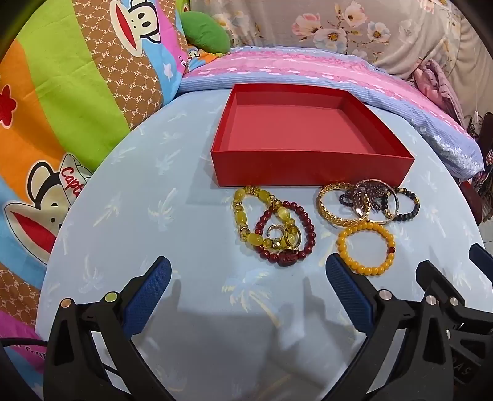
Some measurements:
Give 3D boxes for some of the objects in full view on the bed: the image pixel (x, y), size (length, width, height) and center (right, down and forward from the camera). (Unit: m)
- gold bangle: [333, 219]; [0.058, 0.058, 0.015]; [0.102, 0.003, 0.181] m

